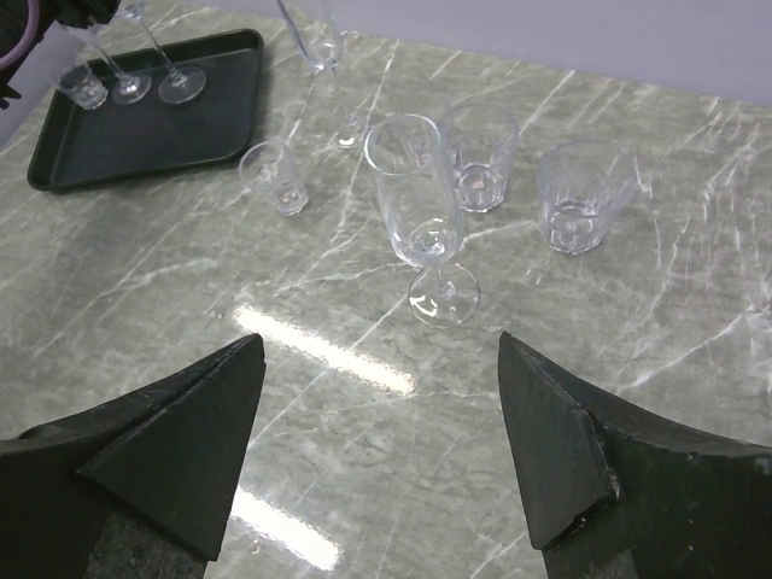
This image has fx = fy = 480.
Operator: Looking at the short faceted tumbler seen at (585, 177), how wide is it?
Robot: about 9.6 cm
